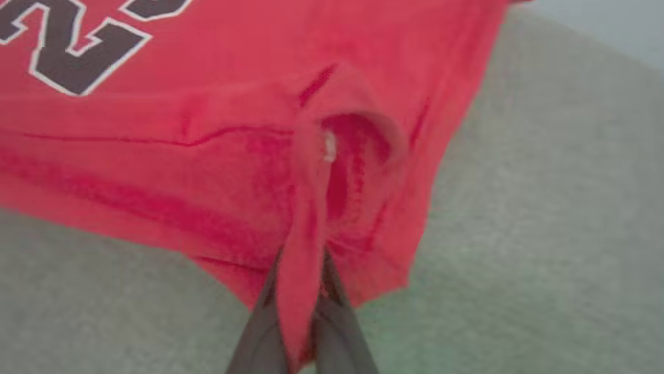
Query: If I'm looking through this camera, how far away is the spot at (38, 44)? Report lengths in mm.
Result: 159 mm, roughly.
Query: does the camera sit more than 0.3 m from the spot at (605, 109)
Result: No
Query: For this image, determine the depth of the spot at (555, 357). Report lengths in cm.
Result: Close to 16.1 cm.
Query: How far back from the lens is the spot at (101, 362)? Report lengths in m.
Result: It's about 0.128 m away.
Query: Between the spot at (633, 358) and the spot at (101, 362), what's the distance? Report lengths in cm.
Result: Straight line: 23.3 cm.
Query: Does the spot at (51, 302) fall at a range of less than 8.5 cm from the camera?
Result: No
